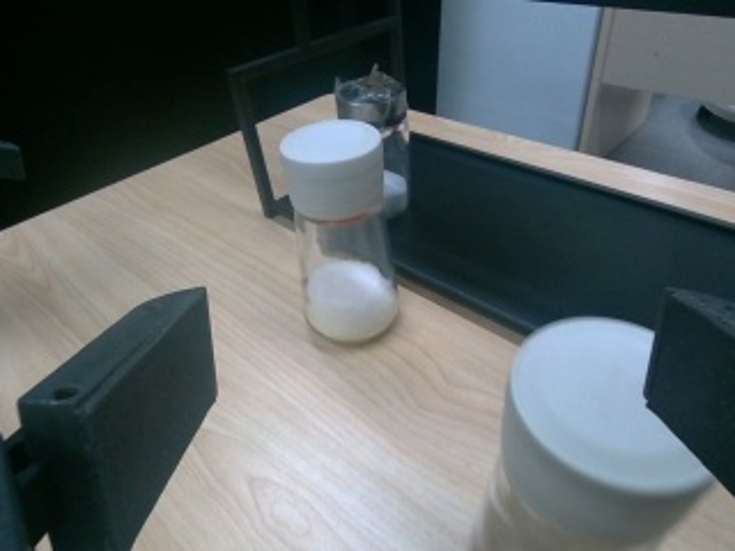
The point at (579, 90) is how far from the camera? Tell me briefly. Approximately 1645 mm.
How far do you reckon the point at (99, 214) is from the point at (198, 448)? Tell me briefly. 369 mm
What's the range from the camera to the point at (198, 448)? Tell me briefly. About 300 mm from the camera.
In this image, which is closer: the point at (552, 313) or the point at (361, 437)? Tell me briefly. The point at (361, 437), it seems.
